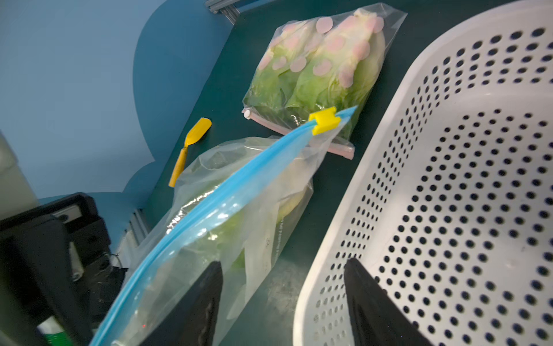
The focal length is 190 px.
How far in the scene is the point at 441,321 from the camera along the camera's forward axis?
0.595 feet

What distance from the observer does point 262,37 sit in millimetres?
547

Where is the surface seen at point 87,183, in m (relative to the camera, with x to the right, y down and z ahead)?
(-0.552, 0.059, 0.565)

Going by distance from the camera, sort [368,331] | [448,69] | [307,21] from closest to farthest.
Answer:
[368,331] < [448,69] < [307,21]

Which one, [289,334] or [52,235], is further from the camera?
[289,334]

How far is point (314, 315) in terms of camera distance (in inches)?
7.24

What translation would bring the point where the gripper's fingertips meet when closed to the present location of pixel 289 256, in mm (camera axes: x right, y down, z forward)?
(18, 82, 198)

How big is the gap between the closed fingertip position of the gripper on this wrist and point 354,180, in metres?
0.122

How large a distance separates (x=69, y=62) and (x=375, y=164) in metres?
0.728

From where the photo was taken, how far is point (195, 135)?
561 millimetres

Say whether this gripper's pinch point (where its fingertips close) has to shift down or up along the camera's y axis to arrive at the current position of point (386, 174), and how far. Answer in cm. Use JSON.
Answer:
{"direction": "up", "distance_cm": 3.8}

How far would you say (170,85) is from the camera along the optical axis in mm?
655

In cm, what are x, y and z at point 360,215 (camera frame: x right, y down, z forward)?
(8.7, 5.1, 20.0)

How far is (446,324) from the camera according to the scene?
7.05 inches

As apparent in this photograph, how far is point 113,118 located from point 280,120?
562 millimetres

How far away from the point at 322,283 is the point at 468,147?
0.208 metres

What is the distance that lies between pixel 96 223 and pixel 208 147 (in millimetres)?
386

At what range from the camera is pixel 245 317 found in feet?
0.994

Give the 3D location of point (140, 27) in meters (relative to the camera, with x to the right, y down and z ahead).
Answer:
(-0.402, -0.371, 0.570)

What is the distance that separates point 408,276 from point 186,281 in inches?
8.65

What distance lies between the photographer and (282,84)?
11.62 inches

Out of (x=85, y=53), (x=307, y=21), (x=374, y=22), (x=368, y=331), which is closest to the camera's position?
(x=368, y=331)

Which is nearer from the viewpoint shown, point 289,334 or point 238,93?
point 289,334

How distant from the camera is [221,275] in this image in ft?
0.322

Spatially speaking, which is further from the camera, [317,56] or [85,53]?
[85,53]

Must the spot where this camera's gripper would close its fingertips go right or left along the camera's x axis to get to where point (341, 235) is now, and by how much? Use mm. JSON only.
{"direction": "right", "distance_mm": 62}

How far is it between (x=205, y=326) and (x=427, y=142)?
0.271 metres
